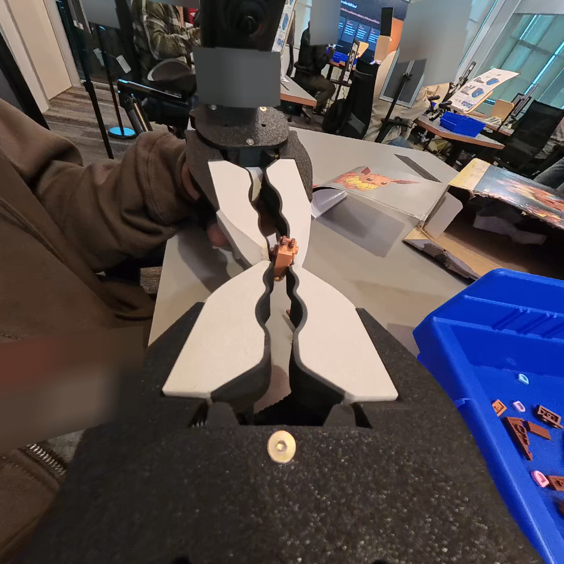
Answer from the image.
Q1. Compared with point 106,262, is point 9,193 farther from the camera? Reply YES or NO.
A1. NO

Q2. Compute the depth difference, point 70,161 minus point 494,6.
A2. -4.387 m

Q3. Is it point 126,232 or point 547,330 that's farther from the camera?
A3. point 126,232

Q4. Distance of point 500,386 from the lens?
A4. 0.215 m

